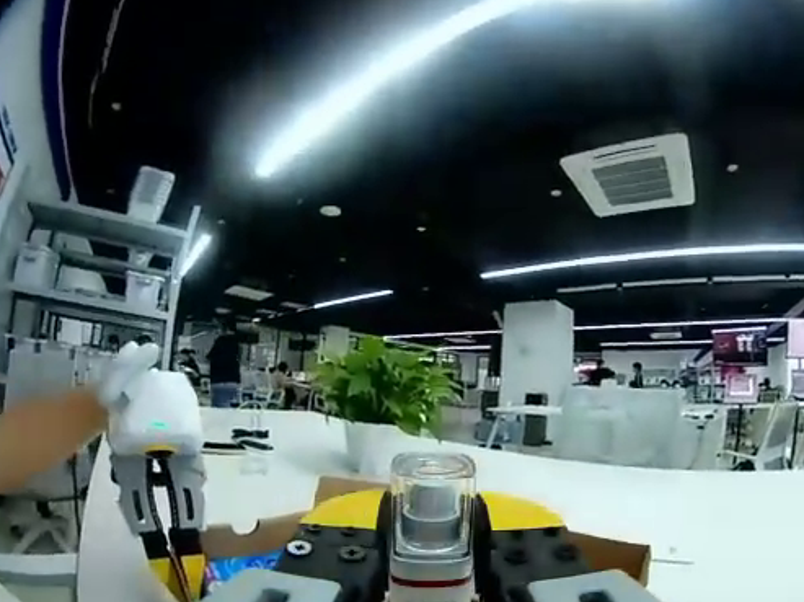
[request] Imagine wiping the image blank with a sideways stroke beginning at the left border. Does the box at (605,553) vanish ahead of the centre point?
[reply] no
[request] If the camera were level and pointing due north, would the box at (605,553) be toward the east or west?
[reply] east
